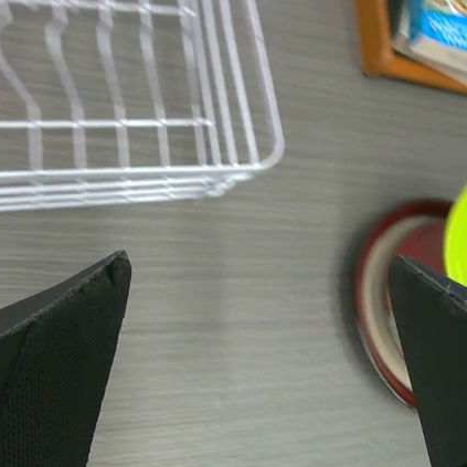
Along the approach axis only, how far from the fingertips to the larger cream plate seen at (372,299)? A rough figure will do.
10 centimetres
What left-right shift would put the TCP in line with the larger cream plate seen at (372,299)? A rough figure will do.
right by 9 centimetres
